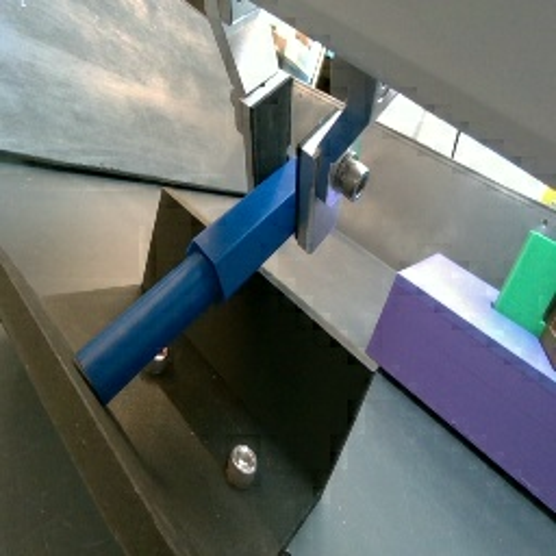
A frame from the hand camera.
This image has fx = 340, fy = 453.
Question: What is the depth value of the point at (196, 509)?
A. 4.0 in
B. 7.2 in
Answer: A.

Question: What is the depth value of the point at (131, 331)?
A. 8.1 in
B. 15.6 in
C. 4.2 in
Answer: C.

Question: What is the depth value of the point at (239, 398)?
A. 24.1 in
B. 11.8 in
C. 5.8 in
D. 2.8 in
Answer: C.

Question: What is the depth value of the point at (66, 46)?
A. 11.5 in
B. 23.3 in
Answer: A.

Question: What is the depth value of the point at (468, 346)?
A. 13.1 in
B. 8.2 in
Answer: B.

